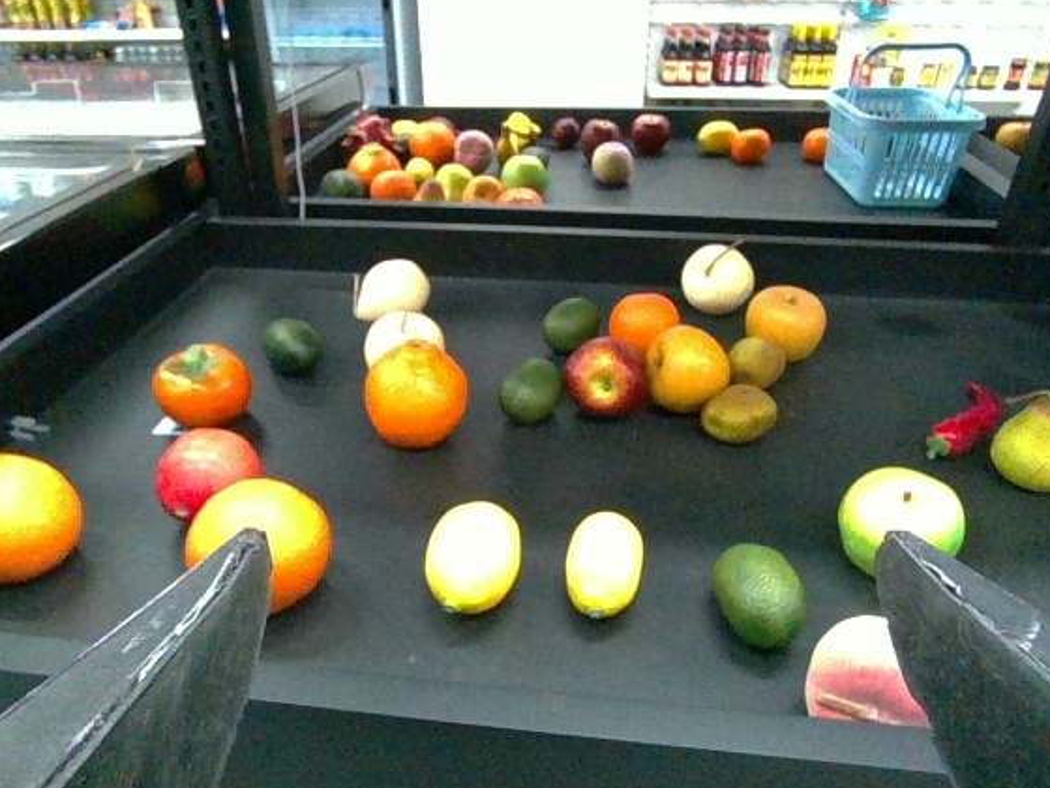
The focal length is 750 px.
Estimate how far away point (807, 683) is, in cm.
45.0
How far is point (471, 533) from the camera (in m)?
0.538
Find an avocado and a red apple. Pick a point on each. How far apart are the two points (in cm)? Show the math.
Avocado: pixel (758, 593), depth ≈ 49.6 cm
Red apple: pixel (207, 473), depth ≈ 59.1 cm
Difference across the image ≈ 41.1 cm
Depth difference = 59.1 - 49.6 = 9.5 cm
Distance = √(difference across the image² + depth difference²) = √(41.1² + 9.5²) = 42.2 cm
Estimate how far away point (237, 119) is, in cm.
125.7
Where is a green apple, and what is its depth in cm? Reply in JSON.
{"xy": [900, 513], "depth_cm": 54.3}
